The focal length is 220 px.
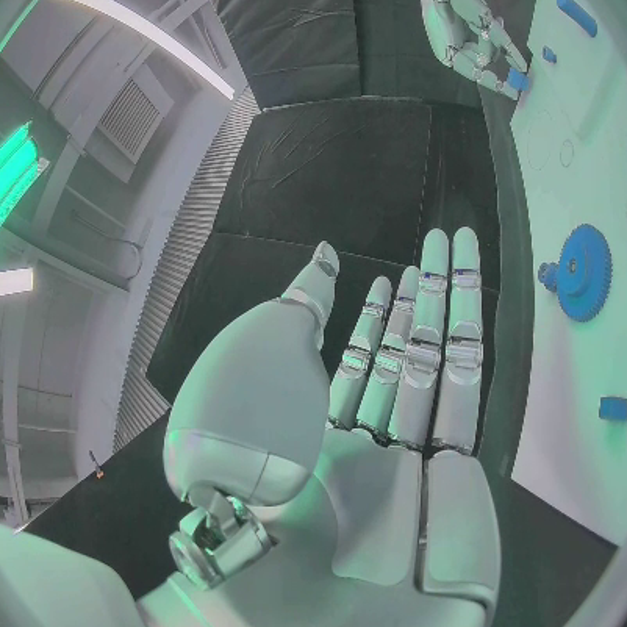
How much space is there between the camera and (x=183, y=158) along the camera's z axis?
1.410m

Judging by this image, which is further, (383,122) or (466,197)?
(383,122)

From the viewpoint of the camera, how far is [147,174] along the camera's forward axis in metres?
1.344

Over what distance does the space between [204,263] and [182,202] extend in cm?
71.8

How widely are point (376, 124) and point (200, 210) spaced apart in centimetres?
112.3

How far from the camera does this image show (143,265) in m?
1.279

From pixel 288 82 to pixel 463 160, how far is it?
3.496ft

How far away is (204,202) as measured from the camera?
1216 mm

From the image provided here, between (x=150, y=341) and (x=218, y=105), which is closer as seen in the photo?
(x=150, y=341)

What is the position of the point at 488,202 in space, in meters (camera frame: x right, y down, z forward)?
(0.668, -0.331, 0.602)

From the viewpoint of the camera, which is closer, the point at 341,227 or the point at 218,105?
the point at 341,227

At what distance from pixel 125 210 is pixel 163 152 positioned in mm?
523

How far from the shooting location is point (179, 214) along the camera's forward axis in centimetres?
130.4

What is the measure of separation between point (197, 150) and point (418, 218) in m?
1.759

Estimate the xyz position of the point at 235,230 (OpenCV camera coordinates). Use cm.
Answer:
(-38.8, -32.9, 97.9)

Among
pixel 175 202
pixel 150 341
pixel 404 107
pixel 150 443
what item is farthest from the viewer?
pixel 175 202

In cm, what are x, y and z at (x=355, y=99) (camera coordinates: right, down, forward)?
(24.3, -96.7, 95.0)

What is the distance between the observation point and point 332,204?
0.823 m

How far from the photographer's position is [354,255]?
74.3 cm

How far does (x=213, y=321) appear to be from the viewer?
86.5cm

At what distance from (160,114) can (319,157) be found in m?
1.774

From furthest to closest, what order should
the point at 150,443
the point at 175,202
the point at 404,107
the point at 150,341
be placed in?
the point at 175,202 → the point at 150,341 → the point at 404,107 → the point at 150,443

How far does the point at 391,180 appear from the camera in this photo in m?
0.755
